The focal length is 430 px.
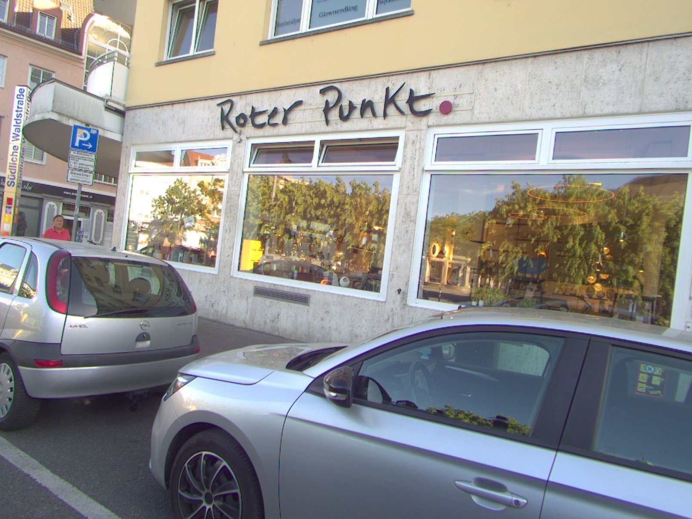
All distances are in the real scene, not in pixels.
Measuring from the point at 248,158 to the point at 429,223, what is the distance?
12.3 ft

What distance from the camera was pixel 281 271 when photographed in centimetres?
896

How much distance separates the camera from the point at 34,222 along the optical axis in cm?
2343

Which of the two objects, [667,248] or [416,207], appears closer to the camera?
[416,207]

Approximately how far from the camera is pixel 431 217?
6414mm

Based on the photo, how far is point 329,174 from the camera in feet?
23.9

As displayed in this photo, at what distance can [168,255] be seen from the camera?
9481 millimetres

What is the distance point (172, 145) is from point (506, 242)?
14481 mm

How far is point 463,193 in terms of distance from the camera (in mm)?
11620

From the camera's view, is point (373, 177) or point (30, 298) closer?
point (30, 298)

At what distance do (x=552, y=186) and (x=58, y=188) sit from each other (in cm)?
2611

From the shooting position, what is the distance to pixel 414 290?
6.46 metres

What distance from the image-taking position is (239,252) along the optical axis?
8178 millimetres

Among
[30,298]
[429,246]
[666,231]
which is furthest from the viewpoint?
[666,231]

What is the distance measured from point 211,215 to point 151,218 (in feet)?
17.5

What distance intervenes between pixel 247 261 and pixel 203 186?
7784mm

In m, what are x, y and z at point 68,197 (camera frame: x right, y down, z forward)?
(-15.92, -3.45, 24.03)

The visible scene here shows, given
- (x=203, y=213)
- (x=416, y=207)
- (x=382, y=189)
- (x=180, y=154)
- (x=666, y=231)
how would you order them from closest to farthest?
(x=416, y=207) < (x=666, y=231) < (x=180, y=154) < (x=382, y=189) < (x=203, y=213)

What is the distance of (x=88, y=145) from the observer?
24.5 feet

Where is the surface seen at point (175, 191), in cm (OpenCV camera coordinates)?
(-449, -171, 1116)

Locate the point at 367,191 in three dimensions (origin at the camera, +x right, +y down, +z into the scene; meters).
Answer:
(0.64, -1.93, 12.73)

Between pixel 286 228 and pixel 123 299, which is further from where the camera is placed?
pixel 286 228

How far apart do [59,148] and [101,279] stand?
10.7 m
